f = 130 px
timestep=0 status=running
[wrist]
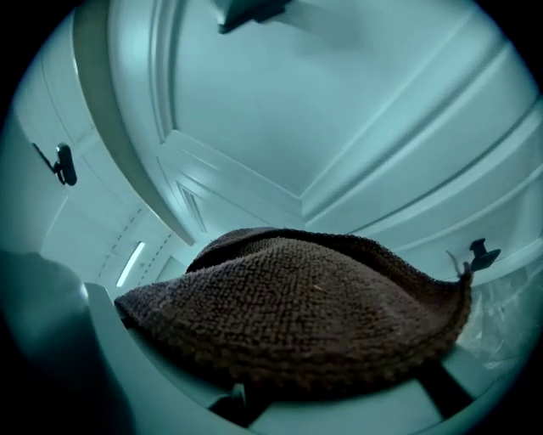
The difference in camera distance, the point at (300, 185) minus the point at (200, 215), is -13cm.
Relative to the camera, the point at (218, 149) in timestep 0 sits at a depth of 8cm.
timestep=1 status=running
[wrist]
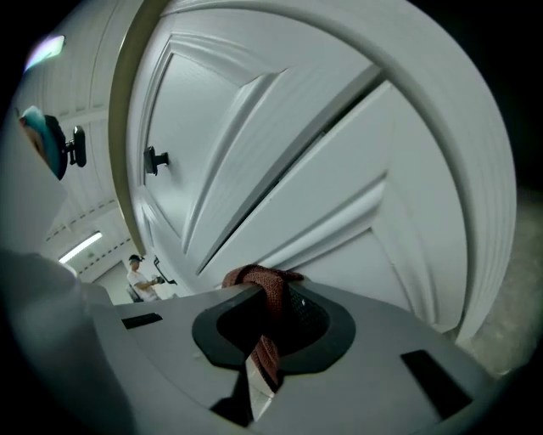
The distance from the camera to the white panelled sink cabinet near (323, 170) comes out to 5cm.
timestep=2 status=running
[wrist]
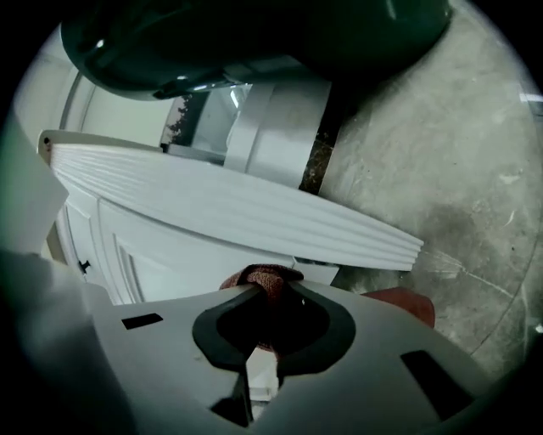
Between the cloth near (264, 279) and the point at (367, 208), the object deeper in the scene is the point at (367, 208).
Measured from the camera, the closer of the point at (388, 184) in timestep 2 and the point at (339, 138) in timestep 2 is the point at (388, 184) in timestep 2.
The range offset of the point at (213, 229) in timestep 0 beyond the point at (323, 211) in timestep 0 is 15cm.
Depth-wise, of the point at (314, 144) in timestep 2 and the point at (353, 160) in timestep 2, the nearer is the point at (353, 160) in timestep 2.
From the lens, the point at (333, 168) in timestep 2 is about 59cm away.
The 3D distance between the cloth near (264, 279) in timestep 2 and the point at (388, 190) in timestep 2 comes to 39cm.
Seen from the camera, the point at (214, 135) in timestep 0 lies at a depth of 7cm.
